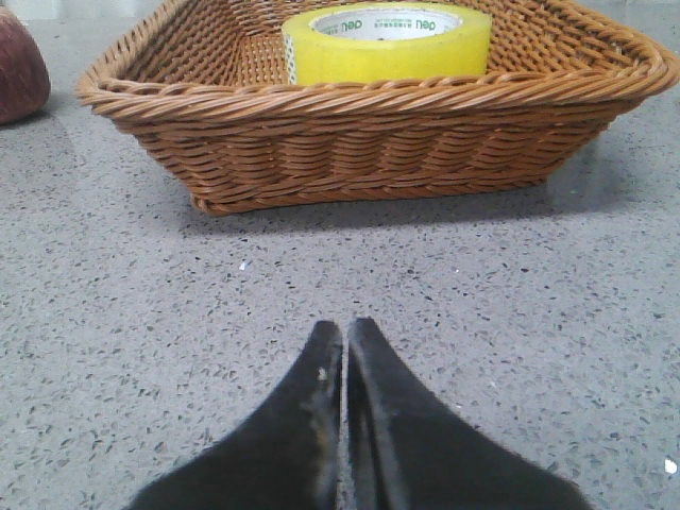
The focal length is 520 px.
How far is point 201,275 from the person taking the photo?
213mm

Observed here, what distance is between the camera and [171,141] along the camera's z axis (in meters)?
0.21

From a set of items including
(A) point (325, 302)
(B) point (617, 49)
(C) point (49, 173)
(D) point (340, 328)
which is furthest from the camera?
(C) point (49, 173)

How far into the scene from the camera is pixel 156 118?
0.619 feet

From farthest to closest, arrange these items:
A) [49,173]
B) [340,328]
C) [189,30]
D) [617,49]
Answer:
[189,30] → [49,173] → [617,49] → [340,328]

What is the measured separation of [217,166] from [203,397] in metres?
0.10

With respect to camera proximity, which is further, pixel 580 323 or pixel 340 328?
pixel 580 323

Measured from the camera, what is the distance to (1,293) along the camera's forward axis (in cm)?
20.8

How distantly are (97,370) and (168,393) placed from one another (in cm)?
2.8

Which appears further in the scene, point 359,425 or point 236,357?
point 236,357

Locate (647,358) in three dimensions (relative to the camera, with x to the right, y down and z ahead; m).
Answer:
(0.099, 0.040, 0.171)

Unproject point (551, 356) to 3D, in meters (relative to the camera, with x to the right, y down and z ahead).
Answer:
(0.069, 0.040, 0.173)

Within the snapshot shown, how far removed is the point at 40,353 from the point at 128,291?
0.04 meters

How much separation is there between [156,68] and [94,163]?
6.9 centimetres

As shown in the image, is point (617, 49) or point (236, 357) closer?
point (236, 357)

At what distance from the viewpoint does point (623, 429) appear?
150 millimetres

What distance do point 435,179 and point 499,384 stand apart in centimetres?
10.6

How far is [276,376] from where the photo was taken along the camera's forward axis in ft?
0.56

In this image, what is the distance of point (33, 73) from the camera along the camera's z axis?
33.9 cm

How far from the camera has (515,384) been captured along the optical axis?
16.4 centimetres

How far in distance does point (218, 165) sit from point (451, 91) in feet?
0.32

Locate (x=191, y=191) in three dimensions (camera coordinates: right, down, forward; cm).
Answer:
(-6.8, -1.9, 23.9)

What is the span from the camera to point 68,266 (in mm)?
221
